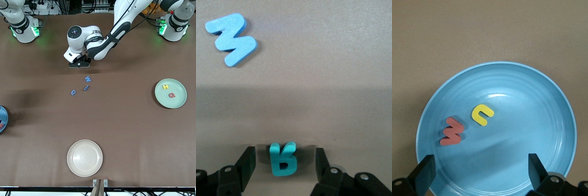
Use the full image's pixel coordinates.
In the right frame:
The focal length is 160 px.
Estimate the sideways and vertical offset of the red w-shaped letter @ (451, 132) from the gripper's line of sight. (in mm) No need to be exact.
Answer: 39 mm left and 15 mm up
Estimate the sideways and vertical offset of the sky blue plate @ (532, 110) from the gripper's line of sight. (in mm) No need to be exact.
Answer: 65 mm right and 38 mm up
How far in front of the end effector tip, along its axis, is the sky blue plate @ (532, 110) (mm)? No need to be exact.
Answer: 53 mm
